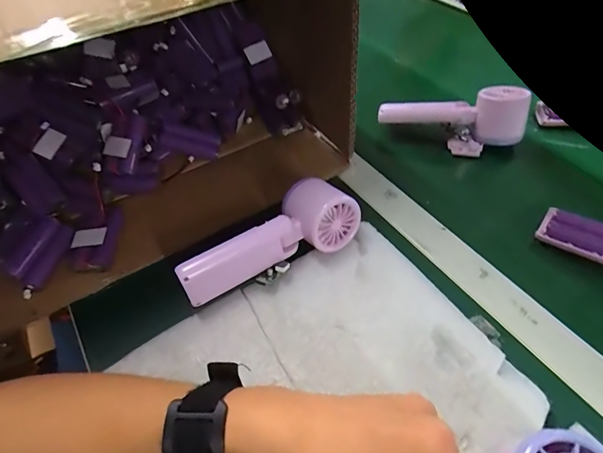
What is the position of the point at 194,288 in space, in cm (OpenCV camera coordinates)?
(-8.7, 5.0, 31.8)

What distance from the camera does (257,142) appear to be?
49.2 cm

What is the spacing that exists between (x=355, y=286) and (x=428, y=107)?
250 millimetres

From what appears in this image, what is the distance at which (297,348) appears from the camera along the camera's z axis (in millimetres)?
312

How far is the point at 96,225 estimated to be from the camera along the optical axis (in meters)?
0.380

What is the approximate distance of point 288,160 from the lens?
476 millimetres

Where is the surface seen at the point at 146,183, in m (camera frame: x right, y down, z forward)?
(-0.172, -0.048, 0.436)

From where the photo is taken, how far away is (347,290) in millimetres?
343

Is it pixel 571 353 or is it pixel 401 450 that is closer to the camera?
pixel 401 450

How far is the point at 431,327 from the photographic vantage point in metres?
0.319

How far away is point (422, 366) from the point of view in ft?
0.987

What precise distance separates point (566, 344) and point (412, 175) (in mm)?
266

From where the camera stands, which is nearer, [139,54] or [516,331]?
[516,331]

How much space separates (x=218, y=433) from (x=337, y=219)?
19.7 cm

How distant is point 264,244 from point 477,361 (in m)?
0.190

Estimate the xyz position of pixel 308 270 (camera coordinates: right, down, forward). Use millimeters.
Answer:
(6, 40, 357)

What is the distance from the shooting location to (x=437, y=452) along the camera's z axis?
20.4 centimetres

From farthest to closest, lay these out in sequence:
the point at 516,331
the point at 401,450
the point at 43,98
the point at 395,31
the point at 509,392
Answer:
the point at 395,31 → the point at 43,98 → the point at 516,331 → the point at 509,392 → the point at 401,450

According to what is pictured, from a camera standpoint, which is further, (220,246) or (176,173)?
(176,173)

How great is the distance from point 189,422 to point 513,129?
44.7cm

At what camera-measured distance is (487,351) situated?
0.305m

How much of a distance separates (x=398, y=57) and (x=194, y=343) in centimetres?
152.0

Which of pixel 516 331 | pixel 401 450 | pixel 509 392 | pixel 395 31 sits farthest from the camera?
pixel 395 31
